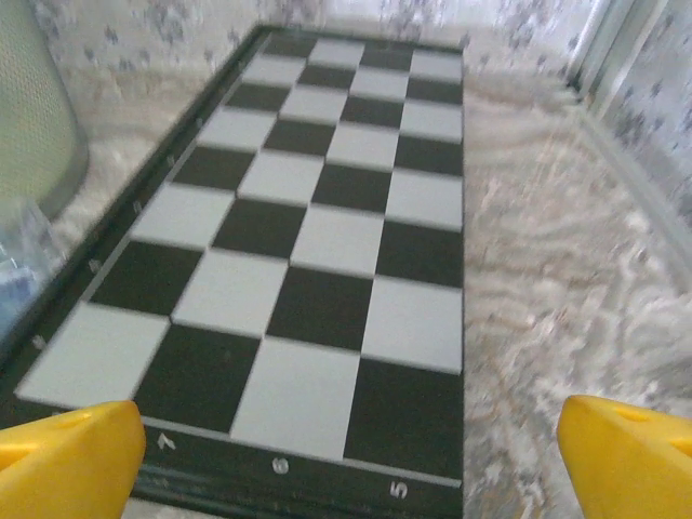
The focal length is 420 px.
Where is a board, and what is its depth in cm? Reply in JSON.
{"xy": [265, 292], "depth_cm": 18.4}
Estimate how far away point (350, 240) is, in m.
0.205
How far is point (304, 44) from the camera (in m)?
0.343
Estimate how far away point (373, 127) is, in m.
0.270
